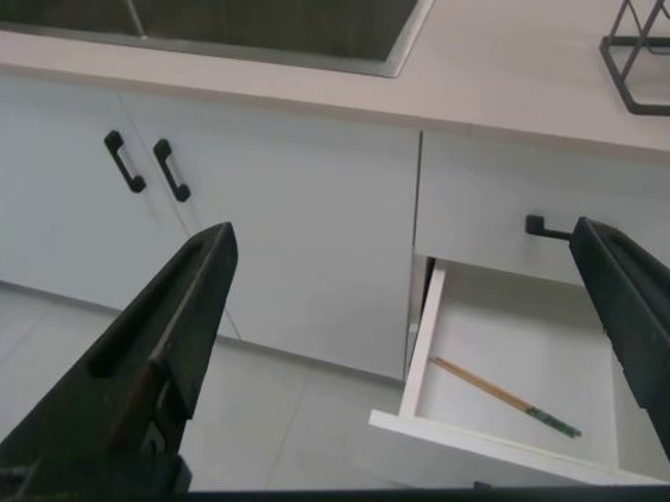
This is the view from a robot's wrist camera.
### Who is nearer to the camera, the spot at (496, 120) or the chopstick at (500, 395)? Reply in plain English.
When the spot at (496, 120) and the chopstick at (500, 395) are compared by distance to the camera, the closer is the spot at (496, 120).

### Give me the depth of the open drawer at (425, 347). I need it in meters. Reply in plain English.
The distance between the lens and the open drawer at (425, 347) is 0.618 m.

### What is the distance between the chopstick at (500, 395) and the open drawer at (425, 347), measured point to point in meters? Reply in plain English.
Going straight from the chopstick at (500, 395) to the open drawer at (425, 347) covers 0.184 m.

